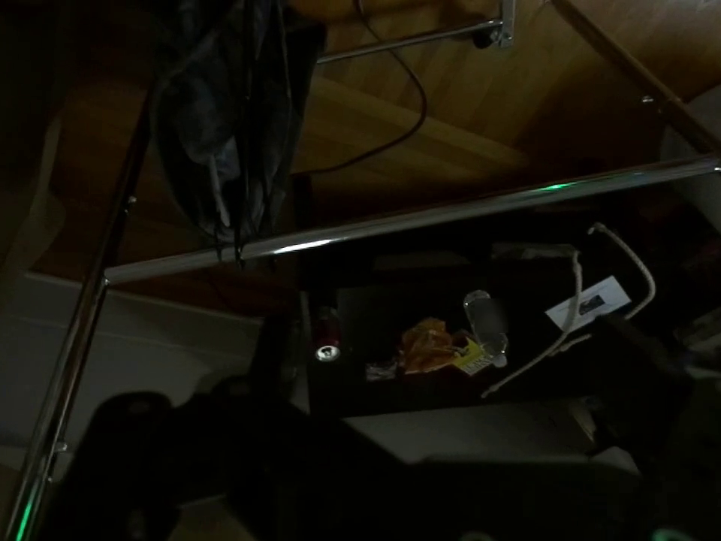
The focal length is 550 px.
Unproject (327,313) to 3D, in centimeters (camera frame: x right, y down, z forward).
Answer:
(-7.4, 9.7, 123.7)

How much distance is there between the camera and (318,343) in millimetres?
1182

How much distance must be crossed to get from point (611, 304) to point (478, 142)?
543 mm

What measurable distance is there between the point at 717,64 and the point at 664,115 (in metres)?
1.02

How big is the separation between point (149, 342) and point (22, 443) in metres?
0.46

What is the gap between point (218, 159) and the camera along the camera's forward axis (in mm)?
655

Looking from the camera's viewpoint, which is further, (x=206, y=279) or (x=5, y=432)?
(x=206, y=279)

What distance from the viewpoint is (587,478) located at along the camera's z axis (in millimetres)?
94

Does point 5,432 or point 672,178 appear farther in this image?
point 5,432

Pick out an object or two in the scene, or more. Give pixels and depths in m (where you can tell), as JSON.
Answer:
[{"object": "dark table", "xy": [390, 397], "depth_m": 1.526}, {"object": "clear bottle", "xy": [484, 323]}, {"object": "orange packet", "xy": [426, 346], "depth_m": 1.277}, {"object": "can", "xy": [327, 333], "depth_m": 1.194}]

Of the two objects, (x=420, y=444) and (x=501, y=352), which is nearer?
(x=501, y=352)

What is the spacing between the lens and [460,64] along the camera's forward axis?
1.37 metres

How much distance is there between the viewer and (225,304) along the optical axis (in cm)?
182.1

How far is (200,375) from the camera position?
1.64 m

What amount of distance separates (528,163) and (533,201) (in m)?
1.07

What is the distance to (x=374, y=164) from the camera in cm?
152.2

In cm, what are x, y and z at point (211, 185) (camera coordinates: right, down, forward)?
(-18.3, -10.4, 66.8)

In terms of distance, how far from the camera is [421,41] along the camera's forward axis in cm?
125.6
